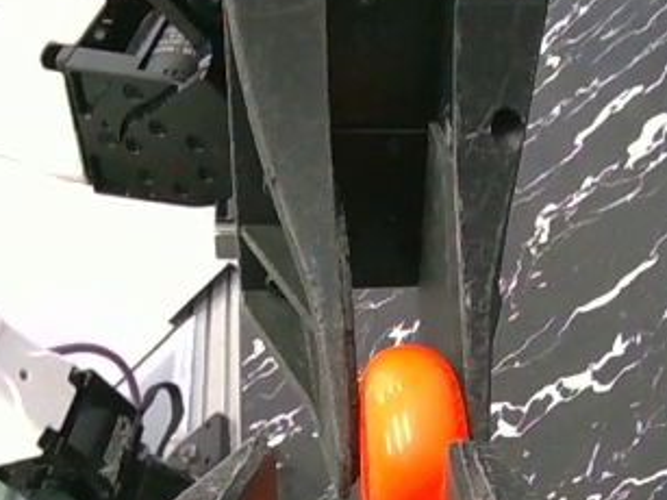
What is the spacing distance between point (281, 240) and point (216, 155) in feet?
0.340

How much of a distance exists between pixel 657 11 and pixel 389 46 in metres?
0.431

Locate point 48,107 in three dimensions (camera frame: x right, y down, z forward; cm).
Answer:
(-10.3, -5.1, 32.8)

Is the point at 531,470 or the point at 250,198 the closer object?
the point at 250,198

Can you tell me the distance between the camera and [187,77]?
30.4 centimetres

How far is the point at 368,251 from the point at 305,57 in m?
0.064

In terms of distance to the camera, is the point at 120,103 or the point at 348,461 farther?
the point at 120,103

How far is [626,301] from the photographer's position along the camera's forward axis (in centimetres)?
42.4

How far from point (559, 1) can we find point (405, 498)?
610mm

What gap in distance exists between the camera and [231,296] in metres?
0.834

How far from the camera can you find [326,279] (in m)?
0.186

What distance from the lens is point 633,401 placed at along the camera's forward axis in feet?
1.241

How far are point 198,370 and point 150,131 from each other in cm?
49.3

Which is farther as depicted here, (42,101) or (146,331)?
(146,331)

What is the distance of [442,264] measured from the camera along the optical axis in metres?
0.204

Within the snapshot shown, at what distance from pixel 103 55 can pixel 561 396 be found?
0.259 m

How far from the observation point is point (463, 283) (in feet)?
0.612

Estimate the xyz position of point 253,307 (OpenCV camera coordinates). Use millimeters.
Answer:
(-21, 16, 232)

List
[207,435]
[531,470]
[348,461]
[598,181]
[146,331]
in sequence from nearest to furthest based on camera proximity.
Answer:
1. [348,461]
2. [531,470]
3. [598,181]
4. [207,435]
5. [146,331]

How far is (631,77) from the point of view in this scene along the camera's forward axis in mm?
550

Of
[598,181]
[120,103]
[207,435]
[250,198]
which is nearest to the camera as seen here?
[250,198]

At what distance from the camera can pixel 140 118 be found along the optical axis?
31.2 cm

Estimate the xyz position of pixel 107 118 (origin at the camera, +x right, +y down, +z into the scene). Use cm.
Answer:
(-8.0, -4.6, 31.9)
